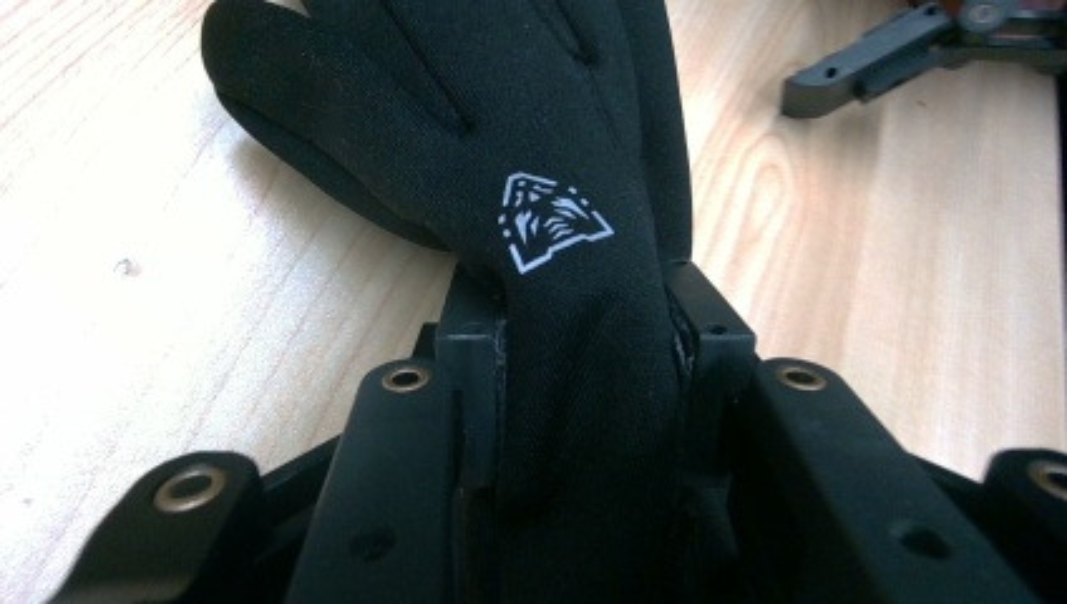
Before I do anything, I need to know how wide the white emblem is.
Probably around 1.4 centimetres.

